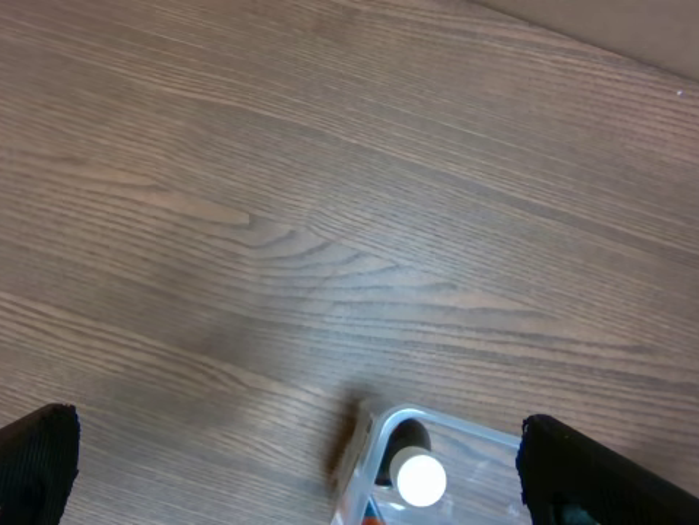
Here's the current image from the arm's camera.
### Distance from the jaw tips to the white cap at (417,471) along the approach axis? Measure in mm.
126 millimeters.

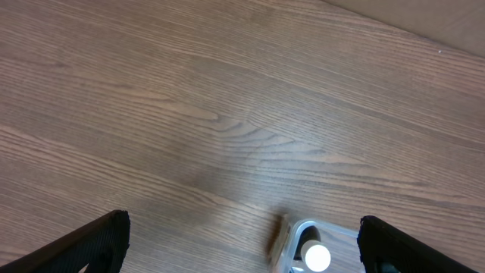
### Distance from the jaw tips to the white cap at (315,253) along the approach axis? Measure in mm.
122 millimeters.

